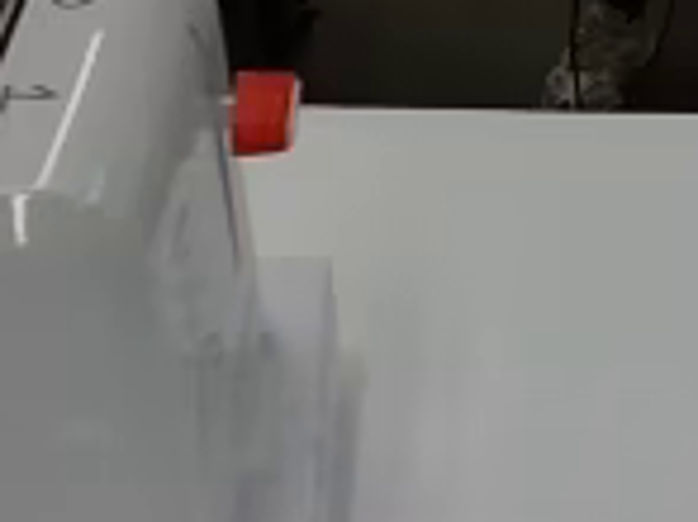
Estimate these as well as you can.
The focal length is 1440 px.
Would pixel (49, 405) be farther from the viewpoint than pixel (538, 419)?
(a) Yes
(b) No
b
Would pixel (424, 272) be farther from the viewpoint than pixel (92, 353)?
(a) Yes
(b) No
a
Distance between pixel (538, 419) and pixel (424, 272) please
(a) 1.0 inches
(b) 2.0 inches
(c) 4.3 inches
c
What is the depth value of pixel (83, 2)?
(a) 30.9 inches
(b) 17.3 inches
b
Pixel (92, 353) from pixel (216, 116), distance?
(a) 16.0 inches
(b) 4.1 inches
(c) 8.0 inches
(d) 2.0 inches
b
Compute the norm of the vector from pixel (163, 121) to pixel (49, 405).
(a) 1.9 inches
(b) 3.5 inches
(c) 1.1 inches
b
